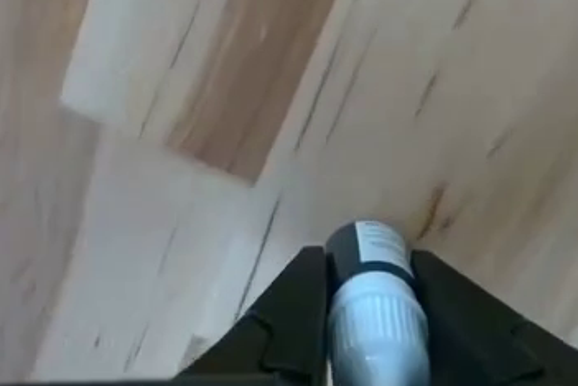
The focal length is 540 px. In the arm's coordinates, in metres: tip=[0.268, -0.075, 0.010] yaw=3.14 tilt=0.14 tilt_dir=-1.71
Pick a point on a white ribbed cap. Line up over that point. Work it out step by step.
White ribbed cap: at (379, 355)
Spot straight below the gripper: (379, 279)
Error right in the picture ≈ -0.003 m
Error up in the picture ≈ 0.000 m
Picture right, in the arm's axes = (cos(yaw), sin(yaw)) = (cos(3.14), sin(3.14)) = (-1.000, 0.002)
Picture up, in the arm's axes = (-sin(yaw), cos(yaw)) = (-0.002, -1.000)
Move = error right × picture right + error up × picture up = -0.003 × (-1.000, 0.002) + 0.000 × (-0.002, -1.000) = (0.003, 0.000) m
Goal = tip + move = (0.268, -0.075) + (0.003, 0.000) = (0.271, -0.075) m
Distance to move = √(0.003² + 0.000²) = 0.003 m
Lined up before the move (within 0.02 m)? 0.003 < 0.02, so yes
